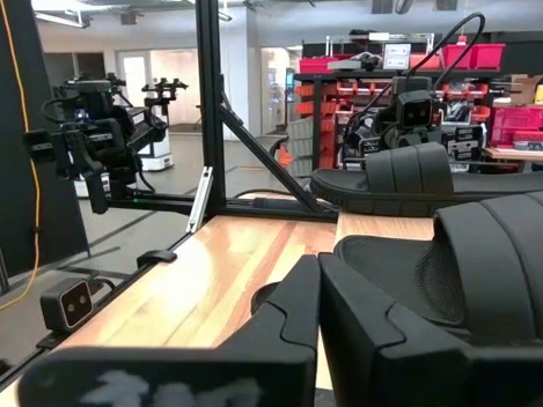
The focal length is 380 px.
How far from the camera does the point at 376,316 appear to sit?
0.067 metres

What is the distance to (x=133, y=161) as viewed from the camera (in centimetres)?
87.6

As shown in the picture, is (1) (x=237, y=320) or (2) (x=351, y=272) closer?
(2) (x=351, y=272)

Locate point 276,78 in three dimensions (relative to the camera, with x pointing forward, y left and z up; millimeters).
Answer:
(4803, -60, 1617)

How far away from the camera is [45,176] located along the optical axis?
7.435 ft

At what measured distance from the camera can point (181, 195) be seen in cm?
88.0

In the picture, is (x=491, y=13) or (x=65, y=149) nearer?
(x=65, y=149)

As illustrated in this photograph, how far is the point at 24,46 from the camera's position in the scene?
2.075 metres

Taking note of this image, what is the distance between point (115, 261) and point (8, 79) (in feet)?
3.957

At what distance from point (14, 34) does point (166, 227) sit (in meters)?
1.596

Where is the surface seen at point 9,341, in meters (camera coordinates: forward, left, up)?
(1.696, 1.183, -0.626)

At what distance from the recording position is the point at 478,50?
1930 millimetres

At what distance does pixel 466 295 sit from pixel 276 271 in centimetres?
42.6

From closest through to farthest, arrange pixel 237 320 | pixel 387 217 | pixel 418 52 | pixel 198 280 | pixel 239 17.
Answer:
pixel 387 217
pixel 237 320
pixel 198 280
pixel 418 52
pixel 239 17

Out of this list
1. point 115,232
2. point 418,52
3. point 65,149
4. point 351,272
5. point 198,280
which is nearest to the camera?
point 351,272

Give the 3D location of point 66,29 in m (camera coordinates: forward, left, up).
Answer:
(4.165, 2.278, 1.937)

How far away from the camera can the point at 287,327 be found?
0.205 ft

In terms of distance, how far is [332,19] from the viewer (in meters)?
4.543

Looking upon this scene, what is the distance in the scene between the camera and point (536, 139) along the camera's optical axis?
2066mm

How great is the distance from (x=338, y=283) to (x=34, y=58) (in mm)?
2589

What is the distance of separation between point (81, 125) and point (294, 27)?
4.457 meters

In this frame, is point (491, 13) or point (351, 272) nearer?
point (351, 272)

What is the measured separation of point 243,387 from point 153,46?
4813 mm
